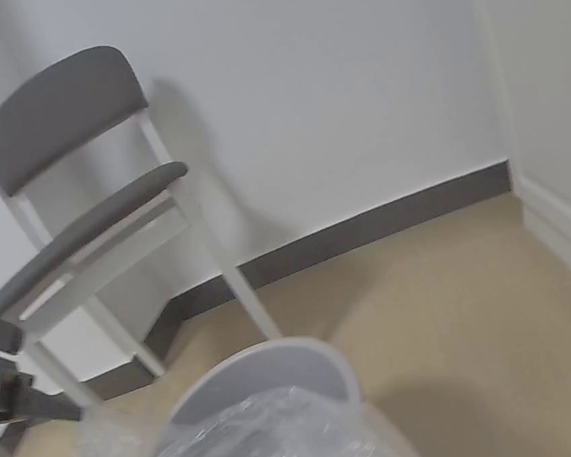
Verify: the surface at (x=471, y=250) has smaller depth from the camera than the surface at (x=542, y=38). nope
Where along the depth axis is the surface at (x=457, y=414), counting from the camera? About 39.3 centimetres.
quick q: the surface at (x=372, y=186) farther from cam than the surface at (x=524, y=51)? yep
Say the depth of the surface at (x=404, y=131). Roughly 87.1 centimetres.
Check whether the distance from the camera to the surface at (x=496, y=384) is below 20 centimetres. nope
